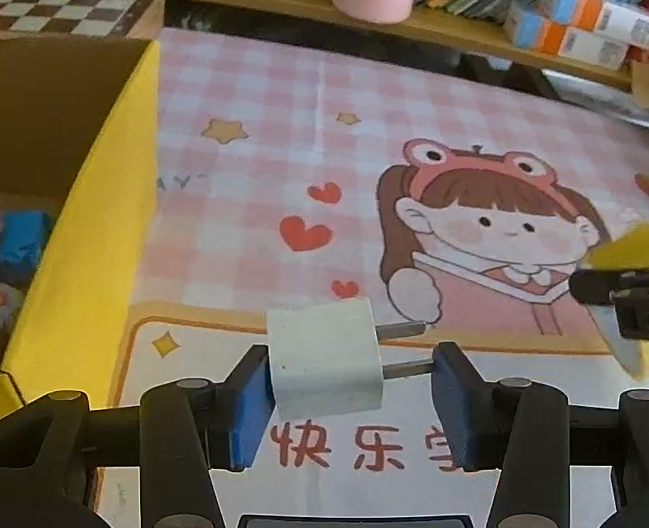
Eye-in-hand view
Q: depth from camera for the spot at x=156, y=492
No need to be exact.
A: 7 cm.
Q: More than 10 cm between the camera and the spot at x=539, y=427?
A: No.
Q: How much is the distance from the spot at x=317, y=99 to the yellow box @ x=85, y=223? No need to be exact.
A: 34 cm.
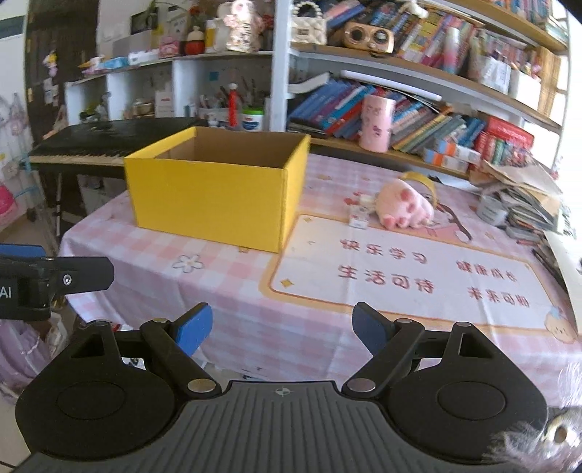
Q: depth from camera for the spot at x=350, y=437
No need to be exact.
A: 4 cm.
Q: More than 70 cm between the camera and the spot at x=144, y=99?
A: Yes.
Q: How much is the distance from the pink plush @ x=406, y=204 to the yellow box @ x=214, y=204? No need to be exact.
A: 29 cm.
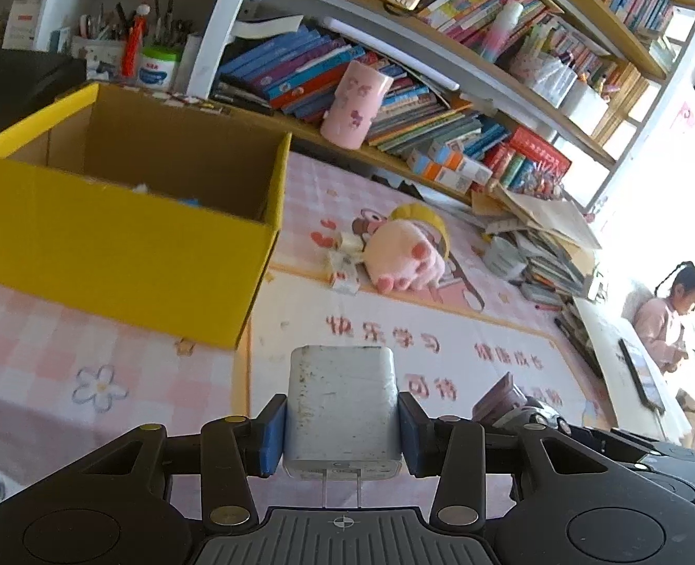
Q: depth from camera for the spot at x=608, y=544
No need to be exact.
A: 4 cm.
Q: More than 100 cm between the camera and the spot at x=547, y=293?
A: No.
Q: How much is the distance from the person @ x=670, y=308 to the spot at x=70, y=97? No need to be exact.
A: 181 cm.
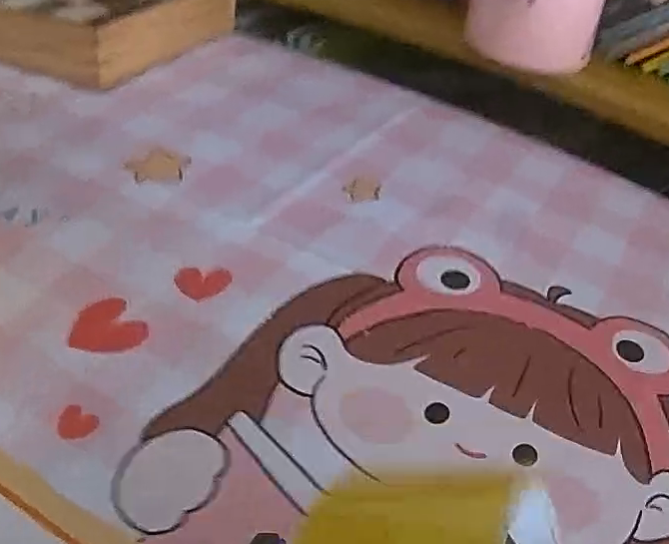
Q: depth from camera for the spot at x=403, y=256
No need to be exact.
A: 35 cm.
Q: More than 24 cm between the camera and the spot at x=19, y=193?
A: Yes.
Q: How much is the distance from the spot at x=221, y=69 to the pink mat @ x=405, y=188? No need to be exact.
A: 18 cm.
